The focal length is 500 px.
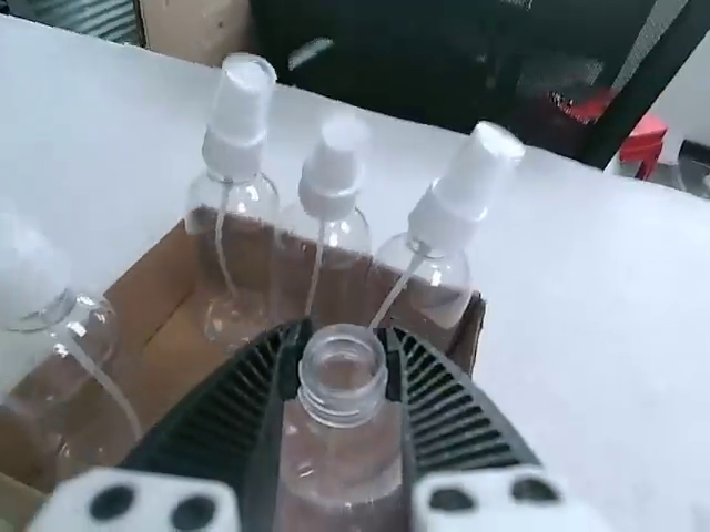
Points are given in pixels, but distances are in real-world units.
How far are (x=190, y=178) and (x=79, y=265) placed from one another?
10.4 centimetres

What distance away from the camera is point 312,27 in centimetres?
55.6

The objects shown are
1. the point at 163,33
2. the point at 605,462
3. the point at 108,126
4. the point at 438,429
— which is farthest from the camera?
the point at 163,33

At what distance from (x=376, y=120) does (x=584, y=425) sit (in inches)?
12.43

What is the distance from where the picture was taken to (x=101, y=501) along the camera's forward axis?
0.072 meters

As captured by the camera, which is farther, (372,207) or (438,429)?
(372,207)

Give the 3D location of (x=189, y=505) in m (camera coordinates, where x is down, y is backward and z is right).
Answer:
(0.035, -0.073, -0.026)

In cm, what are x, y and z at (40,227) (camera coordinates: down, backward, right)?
(-2.4, -31.3, -20.2)

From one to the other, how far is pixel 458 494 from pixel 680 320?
33.0 cm

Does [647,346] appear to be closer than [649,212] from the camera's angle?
Yes

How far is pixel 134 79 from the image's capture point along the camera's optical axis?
0.453m

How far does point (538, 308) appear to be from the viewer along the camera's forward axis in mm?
328

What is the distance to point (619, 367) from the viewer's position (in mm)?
303

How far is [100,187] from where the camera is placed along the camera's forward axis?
0.346m

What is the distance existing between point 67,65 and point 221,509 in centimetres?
50.2

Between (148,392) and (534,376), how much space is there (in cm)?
20.8

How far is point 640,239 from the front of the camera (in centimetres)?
39.7

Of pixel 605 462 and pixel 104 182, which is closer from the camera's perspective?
pixel 605 462

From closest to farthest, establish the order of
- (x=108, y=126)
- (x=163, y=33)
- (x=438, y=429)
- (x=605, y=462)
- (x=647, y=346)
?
(x=438, y=429)
(x=605, y=462)
(x=647, y=346)
(x=108, y=126)
(x=163, y=33)

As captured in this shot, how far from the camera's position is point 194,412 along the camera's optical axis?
9.4 cm

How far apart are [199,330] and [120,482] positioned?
20.6 cm

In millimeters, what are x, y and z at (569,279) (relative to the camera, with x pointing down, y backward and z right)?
(9, -352, 144)

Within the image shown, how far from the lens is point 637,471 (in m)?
0.255
